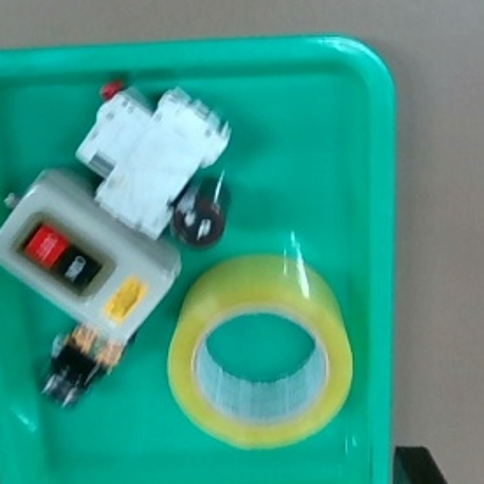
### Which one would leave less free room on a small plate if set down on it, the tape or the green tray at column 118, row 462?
the green tray

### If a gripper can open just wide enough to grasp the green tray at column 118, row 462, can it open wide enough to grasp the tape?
yes

